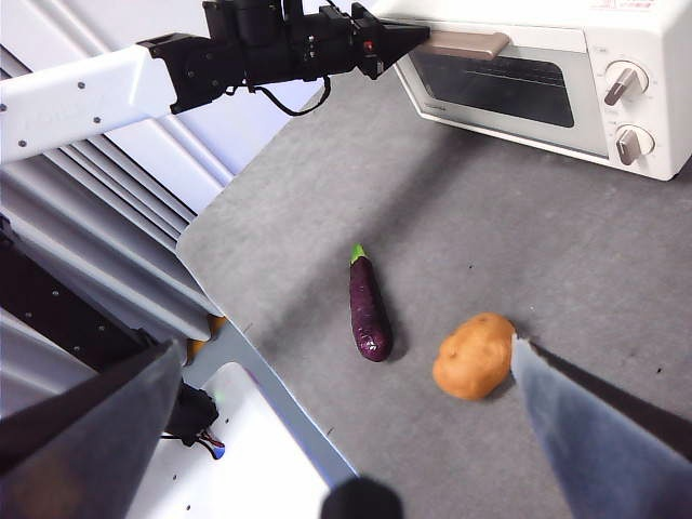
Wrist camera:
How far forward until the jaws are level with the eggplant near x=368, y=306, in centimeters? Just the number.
39.8
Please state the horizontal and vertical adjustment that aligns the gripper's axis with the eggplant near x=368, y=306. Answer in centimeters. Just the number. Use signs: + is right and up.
[+1.7, -18.9]
